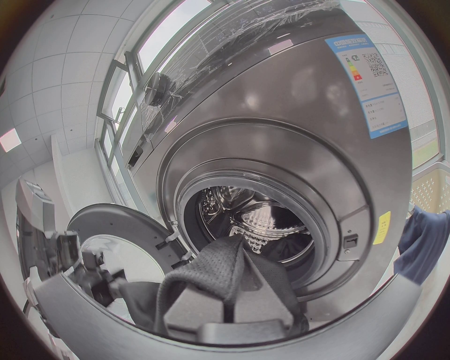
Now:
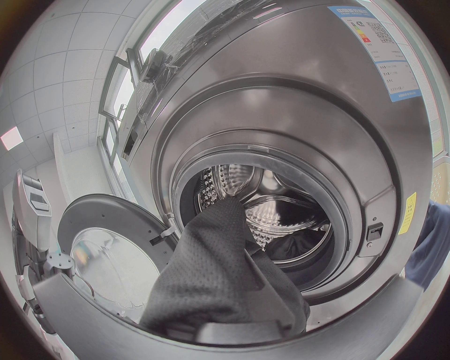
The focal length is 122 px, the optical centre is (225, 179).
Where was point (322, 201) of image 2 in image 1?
[302, 217]
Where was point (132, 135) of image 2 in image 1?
[137, 149]
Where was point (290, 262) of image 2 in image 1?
[283, 262]
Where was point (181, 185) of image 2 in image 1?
[185, 198]
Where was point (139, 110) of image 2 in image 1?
[144, 129]
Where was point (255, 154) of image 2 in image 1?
[248, 179]
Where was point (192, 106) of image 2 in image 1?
[195, 134]
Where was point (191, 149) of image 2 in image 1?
[194, 170]
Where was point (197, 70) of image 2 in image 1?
[199, 103]
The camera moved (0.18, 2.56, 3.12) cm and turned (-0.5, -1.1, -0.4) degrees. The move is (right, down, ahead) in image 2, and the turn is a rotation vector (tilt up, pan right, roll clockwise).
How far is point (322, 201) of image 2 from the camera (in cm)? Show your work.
Match in image 1: (302, 217)
Lens distortion: too large to triangulate
Estimated depth ≈ 10.2 cm
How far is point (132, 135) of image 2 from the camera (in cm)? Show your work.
Match in image 1: (137, 149)
Lens distortion: too large to triangulate
Estimated depth ≈ 22.5 cm
